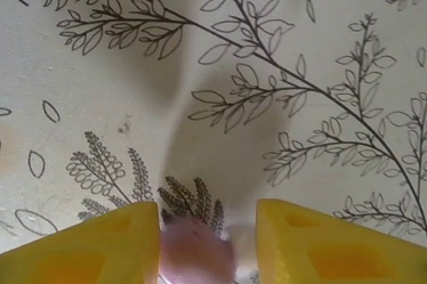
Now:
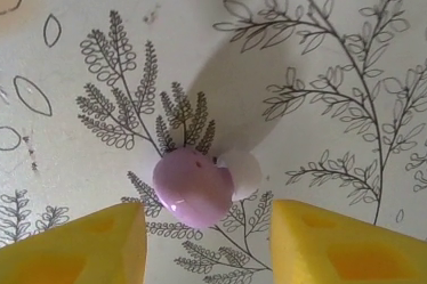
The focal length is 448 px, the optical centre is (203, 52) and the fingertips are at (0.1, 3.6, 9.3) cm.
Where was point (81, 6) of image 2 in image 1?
[56, 136]
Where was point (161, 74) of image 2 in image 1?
[152, 173]
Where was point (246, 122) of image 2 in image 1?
[252, 193]
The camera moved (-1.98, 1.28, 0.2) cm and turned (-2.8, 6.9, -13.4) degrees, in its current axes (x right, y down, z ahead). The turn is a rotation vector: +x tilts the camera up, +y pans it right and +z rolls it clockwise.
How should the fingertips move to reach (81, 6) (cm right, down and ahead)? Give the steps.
In image 1: (56, 136)
Lens distortion: small
Corrected for the turn = (56, 136) rotated by (2.8, -6.9, 13.4) degrees = (-19, 73)
Parallax in x = -19 − 81 = -100 px
Pixels from centre = -19 − 203 = -222 px
Depth = (focal length × move right − pixels from centre × move ahead) ÷ parallax = (448 × (-1.98) − (-222) × 0.2) ÷ (-100) = (-887.04 − (-44.4)) ÷ (-100) = -842.64 ÷ (-100) = 8.4 cm
Right of the camera = (x − centre x) × depth ÷ focal length = (81 − 203) × 8.4 ÷ 448 = -2.3 cm
Down from the camera = (y − centre y) × depth ÷ focal length = (6 − 52) × 8.4 ÷ 448 = -0.9 cm
From the fingertips = (right, down, depth) − fingertips = (-2.3, -0.9, 8.4) − (0.1, 3.6, 9.3) = (-2.4, -4.5, -0.9) cm
Between the fingers? no
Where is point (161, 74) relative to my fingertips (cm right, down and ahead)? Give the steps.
In image 1: (152, 173)
Lens distortion: small
Corrected for the turn = (152, 173) rotated by (2.8, -6.9, 13.4) degrees = (73, 131)
Parallax in x = 73 − 161 = -88 px
Pixels from centre = 73 − 203 = -130 px
Depth = (focal length × move right − pixels from centre × move ahead) ÷ parallax = (448 × (-1.98) − (-130) × 0.2) ÷ (-88) = (-887.04 − (-26)) ÷ (-88) = -861.04 ÷ (-88) = 9.8 cm
Right of the camera = (x − centre x) × depth ÷ focal length = (161 − 203) × 9.8 ÷ 448 = -0.9 cm
Down from the camera = (y − centre y) × depth ÷ focal length = (74 − 52) × 9.8 ÷ 448 = 0.5 cm
From the fingertips = (right, down, depth) − fingertips = (-0.9, 0.5, 9.8) − (0.1, 3.6, 9.3) = (-1.0, -3.1, 0.5) cm
Between the fingers? no
